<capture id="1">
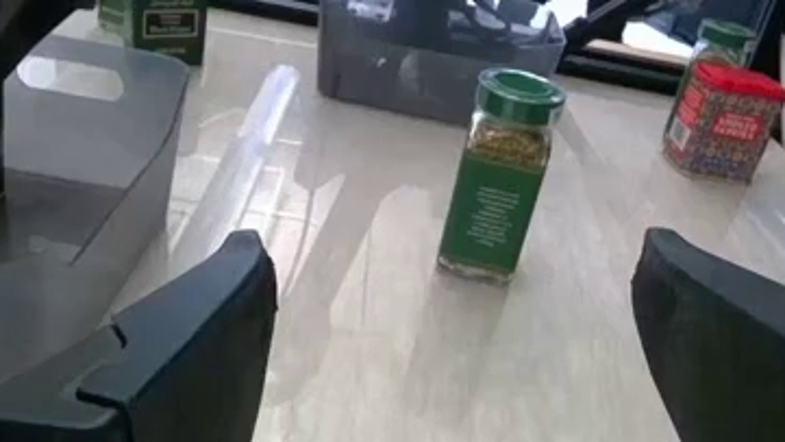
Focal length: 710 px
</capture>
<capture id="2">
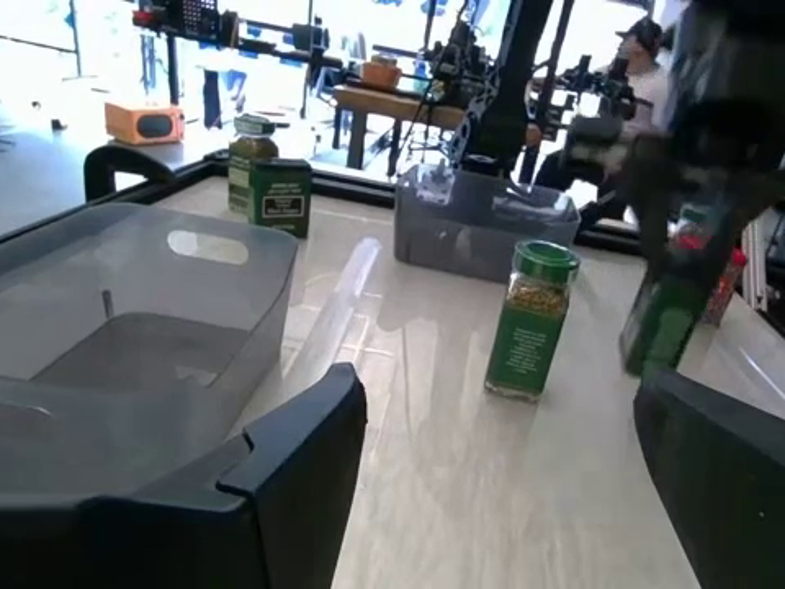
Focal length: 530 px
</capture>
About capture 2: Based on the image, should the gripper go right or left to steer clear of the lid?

left

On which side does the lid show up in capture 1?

right

